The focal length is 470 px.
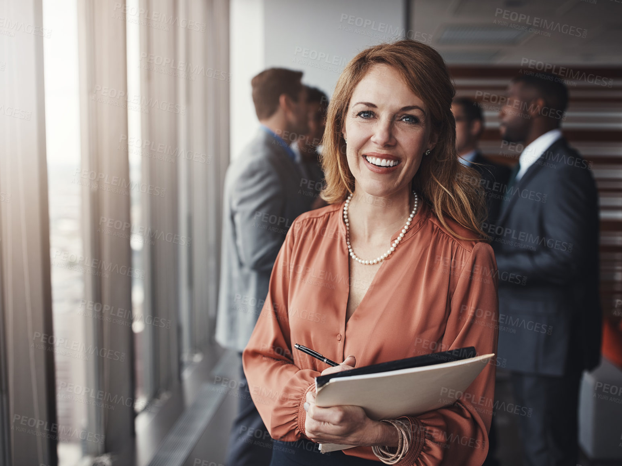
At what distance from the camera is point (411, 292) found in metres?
1.21

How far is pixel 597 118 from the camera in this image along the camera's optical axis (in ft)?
15.5

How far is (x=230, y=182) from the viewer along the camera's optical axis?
7.61 ft

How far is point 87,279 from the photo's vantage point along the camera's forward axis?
239 cm

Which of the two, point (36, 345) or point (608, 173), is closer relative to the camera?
point (36, 345)

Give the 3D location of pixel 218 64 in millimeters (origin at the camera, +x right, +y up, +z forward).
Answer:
(-920, 1671, 4696)

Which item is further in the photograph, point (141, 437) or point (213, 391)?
point (213, 391)

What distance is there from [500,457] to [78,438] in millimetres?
2586

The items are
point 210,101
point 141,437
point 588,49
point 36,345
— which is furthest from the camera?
point 588,49

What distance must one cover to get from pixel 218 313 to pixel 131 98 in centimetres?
145

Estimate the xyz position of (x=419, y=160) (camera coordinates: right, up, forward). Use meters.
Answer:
(0.28, 0.19, 1.22)

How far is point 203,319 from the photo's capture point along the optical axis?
4565 mm

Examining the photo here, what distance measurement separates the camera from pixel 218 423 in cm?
331

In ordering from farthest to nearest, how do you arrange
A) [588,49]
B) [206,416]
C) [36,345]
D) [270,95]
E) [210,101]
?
1. [588,49]
2. [210,101]
3. [206,416]
4. [270,95]
5. [36,345]

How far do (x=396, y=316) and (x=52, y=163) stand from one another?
1.69 m

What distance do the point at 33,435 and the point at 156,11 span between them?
2.66 m

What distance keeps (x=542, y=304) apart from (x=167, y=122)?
2645mm

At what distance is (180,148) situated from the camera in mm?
3764

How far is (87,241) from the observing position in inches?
93.7

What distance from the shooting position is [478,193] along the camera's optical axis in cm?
136

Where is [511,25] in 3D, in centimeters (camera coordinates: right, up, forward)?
(288, 299, 690)

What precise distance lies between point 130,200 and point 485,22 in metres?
6.13

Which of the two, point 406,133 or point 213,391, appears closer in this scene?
point 406,133
